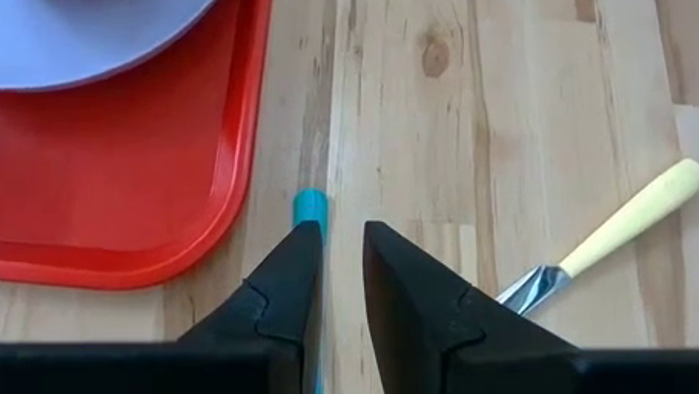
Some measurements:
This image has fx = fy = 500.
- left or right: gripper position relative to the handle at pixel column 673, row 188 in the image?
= left
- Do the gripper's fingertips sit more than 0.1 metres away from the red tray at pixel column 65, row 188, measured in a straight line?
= yes
